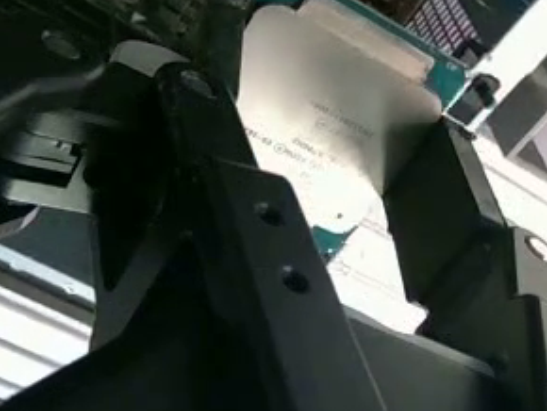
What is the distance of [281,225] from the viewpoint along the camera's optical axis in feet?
0.285

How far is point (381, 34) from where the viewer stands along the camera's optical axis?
0.138 m

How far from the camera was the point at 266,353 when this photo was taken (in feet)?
0.227

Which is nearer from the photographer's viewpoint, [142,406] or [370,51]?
[142,406]

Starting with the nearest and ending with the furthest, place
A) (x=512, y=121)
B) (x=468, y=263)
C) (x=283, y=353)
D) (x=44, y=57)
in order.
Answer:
(x=283, y=353) < (x=44, y=57) < (x=468, y=263) < (x=512, y=121)

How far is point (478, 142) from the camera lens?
18.14 inches

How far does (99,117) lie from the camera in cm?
10.4

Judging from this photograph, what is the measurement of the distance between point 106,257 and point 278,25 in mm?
55

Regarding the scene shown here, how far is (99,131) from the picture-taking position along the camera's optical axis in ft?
0.343

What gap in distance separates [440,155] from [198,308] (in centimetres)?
7.5

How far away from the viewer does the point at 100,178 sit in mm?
110

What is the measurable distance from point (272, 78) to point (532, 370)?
0.243ft

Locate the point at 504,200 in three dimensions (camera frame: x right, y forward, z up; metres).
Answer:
(0.151, 0.487, 0.004)

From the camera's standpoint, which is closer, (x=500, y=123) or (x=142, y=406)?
(x=142, y=406)

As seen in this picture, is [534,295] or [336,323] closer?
[336,323]

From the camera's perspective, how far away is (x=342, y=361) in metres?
0.072

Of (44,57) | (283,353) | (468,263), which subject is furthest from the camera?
(468,263)

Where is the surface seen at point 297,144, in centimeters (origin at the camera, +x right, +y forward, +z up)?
(0.5, 14.8, 1.2)

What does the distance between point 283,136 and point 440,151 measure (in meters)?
0.030

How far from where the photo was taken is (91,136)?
0.105 m

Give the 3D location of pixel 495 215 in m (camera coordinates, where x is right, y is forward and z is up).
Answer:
(0.038, 0.128, -0.002)

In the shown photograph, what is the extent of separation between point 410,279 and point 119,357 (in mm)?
74
